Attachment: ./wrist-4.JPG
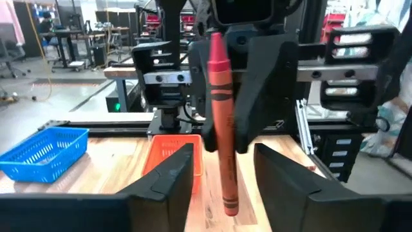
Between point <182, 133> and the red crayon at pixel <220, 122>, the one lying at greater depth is point <182, 133>.
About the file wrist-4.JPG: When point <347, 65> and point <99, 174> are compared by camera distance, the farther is point <99, 174>.
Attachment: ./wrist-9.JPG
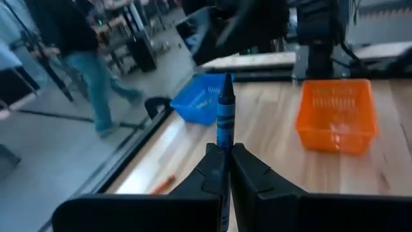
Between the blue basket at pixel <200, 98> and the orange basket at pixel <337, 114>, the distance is 0.339 meters.
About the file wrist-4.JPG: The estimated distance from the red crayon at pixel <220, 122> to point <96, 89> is 4.305 meters.
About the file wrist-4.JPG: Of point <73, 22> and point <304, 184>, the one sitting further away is point <73, 22>.
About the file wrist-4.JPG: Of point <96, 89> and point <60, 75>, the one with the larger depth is point <60, 75>.
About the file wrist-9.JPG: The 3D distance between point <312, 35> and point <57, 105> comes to 4.113 meters.
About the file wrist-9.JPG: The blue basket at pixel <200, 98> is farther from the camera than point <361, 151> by 0.276 meters.
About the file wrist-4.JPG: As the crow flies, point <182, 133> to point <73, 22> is 5.510 meters.
